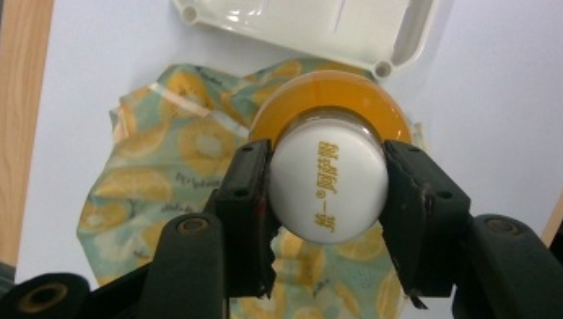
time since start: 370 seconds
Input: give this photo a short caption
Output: gripper holding a white-capped bottle
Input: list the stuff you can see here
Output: orange bottle with white cap, fruit-print sheet, white tray, black gripper
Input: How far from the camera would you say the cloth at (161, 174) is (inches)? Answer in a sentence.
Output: I'd say 10.3 inches.
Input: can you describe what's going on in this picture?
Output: a black gripper is closed around the white cap of an orange bottle, seen from above. under it is a green sheet with a yellow fruit print, lying on a white surface. part of a white plastic tray shows at the top.
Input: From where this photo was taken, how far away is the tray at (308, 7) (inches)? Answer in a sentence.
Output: The tray at (308, 7) sits about 11.9 inches away.
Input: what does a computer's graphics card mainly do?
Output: renders images for the display
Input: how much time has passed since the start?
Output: 370 seconds have passed since the start.
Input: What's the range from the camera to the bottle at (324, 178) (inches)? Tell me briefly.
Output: 3.6 inches from the camera.
